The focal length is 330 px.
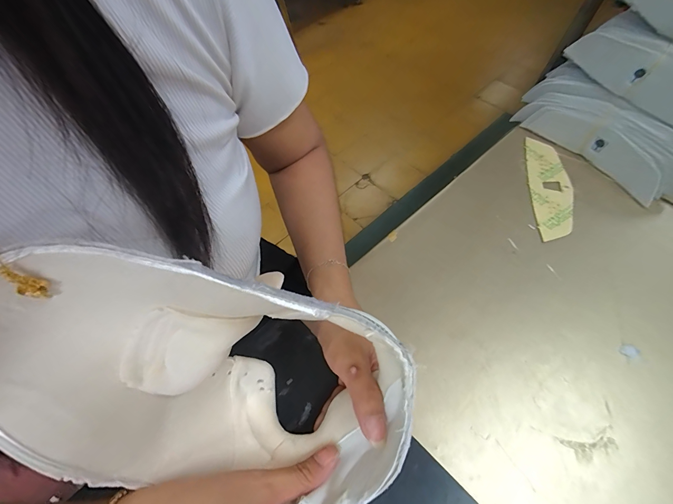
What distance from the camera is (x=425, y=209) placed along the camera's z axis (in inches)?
17.87

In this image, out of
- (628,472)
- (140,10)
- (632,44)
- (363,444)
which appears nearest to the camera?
(140,10)

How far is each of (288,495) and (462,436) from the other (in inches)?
7.03

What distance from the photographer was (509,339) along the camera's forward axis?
34.9 centimetres

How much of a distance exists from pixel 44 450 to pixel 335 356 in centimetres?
16.3

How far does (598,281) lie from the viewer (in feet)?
1.236

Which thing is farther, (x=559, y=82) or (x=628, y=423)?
(x=559, y=82)

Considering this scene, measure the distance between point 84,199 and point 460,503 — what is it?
0.339m

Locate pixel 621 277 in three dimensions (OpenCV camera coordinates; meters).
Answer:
(0.328, 0.029, 0.378)

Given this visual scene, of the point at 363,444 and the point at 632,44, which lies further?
the point at 632,44

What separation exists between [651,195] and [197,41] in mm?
541

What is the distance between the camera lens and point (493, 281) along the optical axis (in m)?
0.384

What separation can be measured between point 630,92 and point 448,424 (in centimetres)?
49.1

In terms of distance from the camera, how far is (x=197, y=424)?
0.238m

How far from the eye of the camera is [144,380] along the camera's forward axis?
0.191 meters

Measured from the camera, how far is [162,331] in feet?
0.622

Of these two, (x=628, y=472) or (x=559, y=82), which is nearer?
(x=628, y=472)

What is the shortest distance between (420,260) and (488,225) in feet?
0.364

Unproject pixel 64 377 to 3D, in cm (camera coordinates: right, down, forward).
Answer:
(-14.2, 6.5, 17.1)

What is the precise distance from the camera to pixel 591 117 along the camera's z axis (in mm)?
447

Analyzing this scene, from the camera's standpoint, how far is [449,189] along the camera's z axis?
476 millimetres

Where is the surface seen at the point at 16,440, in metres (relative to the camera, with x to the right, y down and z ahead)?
(-0.150, 0.089, 0.154)

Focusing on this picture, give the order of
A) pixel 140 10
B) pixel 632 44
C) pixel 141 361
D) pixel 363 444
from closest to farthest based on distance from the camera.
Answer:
pixel 140 10 < pixel 141 361 < pixel 363 444 < pixel 632 44
